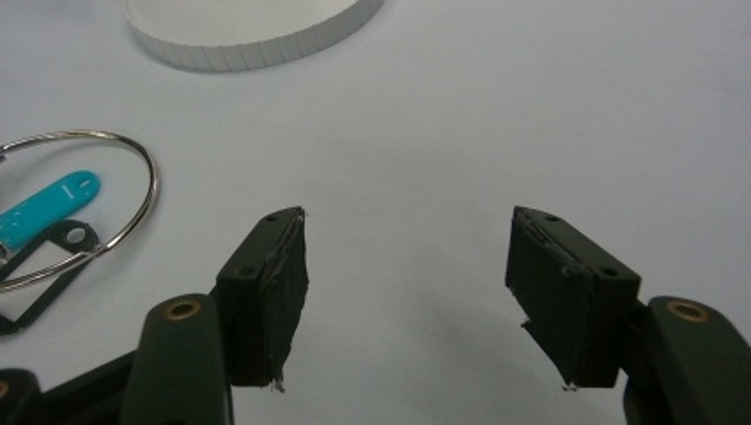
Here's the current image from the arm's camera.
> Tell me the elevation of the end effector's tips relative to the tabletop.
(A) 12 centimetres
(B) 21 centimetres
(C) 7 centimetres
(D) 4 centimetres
D
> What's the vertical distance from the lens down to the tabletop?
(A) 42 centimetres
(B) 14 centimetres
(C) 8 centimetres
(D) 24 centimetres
B
